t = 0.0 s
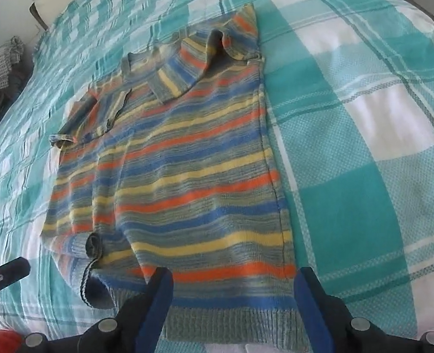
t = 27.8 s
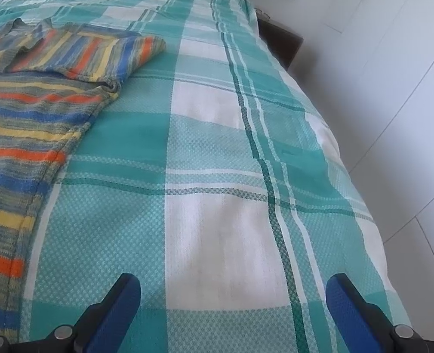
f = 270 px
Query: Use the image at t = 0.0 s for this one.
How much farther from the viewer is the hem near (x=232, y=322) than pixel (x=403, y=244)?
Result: by 3.0 centimeters
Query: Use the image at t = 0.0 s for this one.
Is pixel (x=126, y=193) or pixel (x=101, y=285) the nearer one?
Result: I'd say pixel (x=101, y=285).
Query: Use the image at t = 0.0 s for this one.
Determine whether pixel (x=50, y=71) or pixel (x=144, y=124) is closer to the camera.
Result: Pretty sure it's pixel (x=144, y=124).
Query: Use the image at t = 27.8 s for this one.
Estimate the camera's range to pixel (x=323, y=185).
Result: Roughly 24.6 centimeters from the viewpoint.
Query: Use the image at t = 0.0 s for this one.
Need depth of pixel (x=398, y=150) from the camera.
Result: The depth is 18.8 centimeters.
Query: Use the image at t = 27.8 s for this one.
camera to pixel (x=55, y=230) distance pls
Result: Pixel (x=55, y=230) sits about 12.8 centimeters away.
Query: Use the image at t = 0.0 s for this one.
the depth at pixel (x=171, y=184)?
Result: 27.2 centimeters, roughly.
